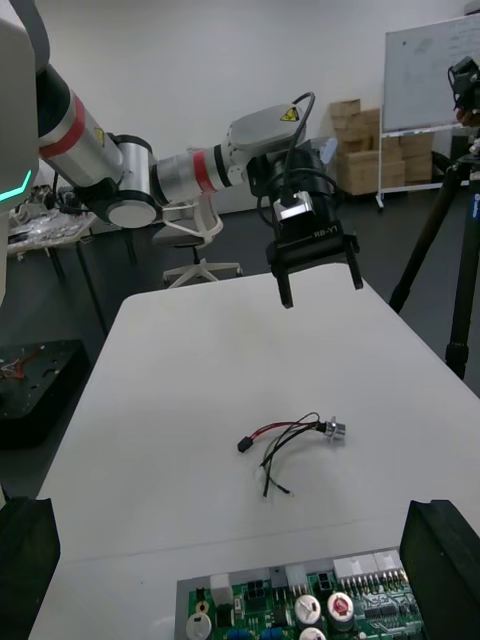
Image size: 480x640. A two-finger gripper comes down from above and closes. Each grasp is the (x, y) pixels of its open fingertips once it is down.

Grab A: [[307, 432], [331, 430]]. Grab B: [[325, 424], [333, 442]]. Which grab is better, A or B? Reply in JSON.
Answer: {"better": "B", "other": "too_narrow"}

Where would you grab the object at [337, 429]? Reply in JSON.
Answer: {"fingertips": [[303, 421], [347, 438]]}

